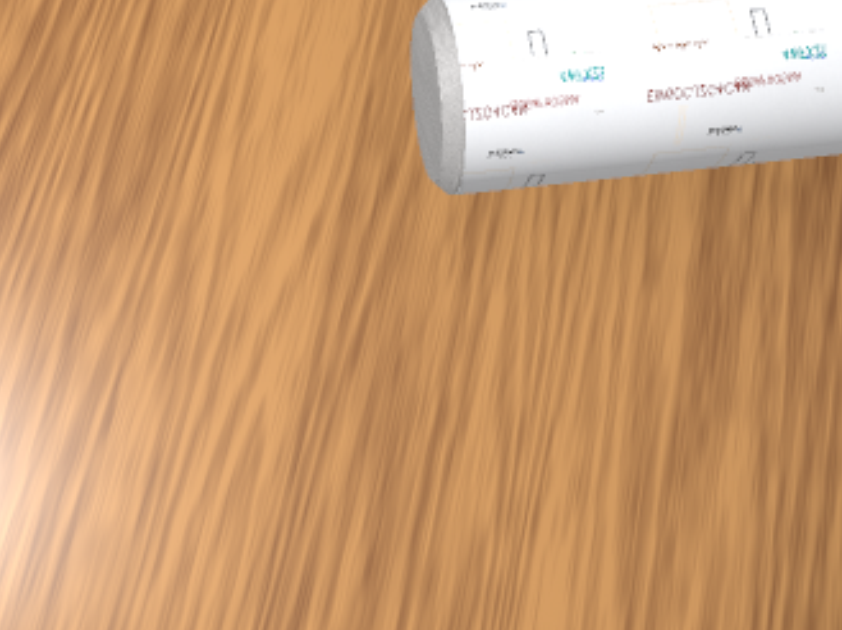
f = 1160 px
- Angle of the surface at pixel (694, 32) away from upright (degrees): 86
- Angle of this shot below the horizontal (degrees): 73
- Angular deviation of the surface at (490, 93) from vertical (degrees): 63
